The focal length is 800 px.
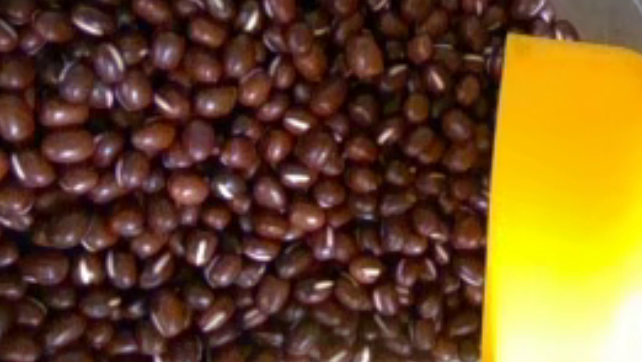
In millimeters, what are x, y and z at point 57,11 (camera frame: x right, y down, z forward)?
(-43, -29, 147)

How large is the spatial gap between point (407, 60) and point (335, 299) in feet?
0.171

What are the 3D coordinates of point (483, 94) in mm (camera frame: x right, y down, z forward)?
(36, -19, 173)

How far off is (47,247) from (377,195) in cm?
6.2

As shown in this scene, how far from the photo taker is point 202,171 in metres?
0.160

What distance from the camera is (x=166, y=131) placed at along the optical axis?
0.506 ft

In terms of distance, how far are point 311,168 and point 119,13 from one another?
45 mm

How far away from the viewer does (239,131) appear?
0.160 metres

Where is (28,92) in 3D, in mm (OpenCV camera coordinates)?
(-48, -15, 148)

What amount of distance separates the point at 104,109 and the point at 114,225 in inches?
0.82

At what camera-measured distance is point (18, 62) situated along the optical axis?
0.480ft

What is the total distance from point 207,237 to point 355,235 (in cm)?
3.0

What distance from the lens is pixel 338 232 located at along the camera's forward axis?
16.8cm

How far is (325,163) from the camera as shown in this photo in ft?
0.534

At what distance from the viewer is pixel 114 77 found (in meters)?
0.149

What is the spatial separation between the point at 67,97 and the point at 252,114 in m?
0.032

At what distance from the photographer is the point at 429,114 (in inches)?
6.60

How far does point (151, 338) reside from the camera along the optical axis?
0.164 meters
